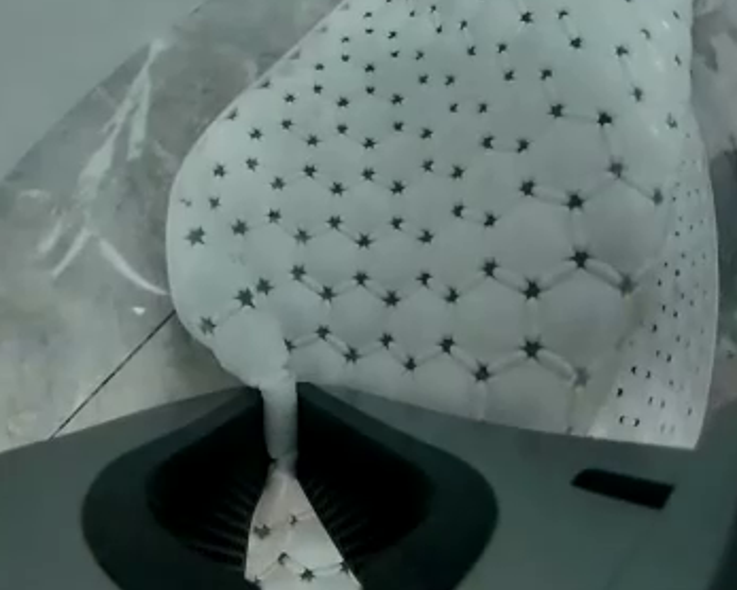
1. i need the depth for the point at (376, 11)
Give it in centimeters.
12.0cm.
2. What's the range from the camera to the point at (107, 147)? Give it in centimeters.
10.1cm.
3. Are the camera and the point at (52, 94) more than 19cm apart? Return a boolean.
False
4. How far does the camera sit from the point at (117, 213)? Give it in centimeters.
10.3cm.
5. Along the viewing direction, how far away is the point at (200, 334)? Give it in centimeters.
11.1cm.
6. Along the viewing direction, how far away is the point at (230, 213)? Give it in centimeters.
11.1cm.
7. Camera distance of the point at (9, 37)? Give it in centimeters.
4.6cm.
